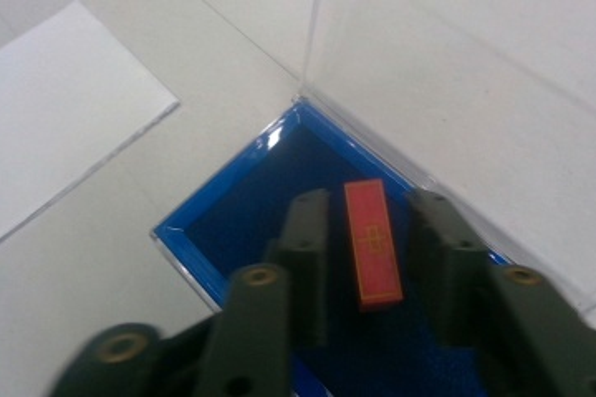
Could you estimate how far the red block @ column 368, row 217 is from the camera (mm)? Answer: About 100mm from the camera.
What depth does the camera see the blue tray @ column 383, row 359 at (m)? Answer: I'd say 0.12m.
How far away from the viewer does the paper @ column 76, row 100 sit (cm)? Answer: Estimated at 19cm.
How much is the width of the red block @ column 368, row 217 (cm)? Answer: Probably around 1cm.
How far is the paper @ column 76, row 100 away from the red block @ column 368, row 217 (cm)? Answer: Close to 18cm.
